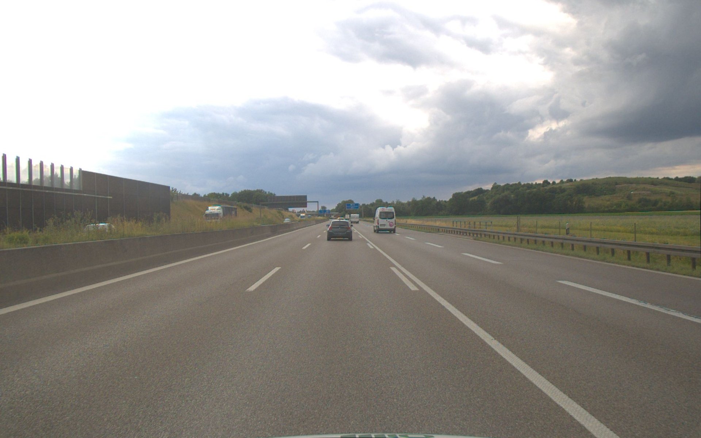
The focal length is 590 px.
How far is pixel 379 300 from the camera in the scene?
11.2 meters

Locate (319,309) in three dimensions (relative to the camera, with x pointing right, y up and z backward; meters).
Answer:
(-0.62, -1.53, -10.03)

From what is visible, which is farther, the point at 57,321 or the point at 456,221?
the point at 456,221

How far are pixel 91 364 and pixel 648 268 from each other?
55.1ft

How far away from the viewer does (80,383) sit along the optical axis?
5588 millimetres

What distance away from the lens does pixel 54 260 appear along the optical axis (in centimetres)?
1304

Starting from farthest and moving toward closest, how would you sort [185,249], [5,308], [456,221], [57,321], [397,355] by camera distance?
[456,221], [185,249], [5,308], [57,321], [397,355]

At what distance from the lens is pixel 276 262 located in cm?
2119

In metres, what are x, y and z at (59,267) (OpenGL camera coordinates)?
(-6.65, -1.11, -13.23)

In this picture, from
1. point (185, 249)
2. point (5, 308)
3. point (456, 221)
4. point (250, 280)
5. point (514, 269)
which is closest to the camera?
point (5, 308)

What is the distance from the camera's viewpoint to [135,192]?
7822cm

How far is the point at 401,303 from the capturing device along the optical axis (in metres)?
10.7

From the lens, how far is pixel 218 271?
17312 millimetres

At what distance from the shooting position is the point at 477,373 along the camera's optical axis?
5.91 m

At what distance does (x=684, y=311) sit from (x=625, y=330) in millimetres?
2337

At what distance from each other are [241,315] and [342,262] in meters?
11.3

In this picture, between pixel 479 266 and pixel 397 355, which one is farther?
pixel 479 266

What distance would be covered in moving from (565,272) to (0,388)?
1488cm

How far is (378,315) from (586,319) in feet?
10.6

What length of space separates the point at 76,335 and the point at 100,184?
64.3 meters

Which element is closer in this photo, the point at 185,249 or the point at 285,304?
the point at 285,304

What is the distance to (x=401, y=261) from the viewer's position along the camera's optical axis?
21418 mm

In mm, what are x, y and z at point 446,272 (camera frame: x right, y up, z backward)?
(2622, -1587, -17087)
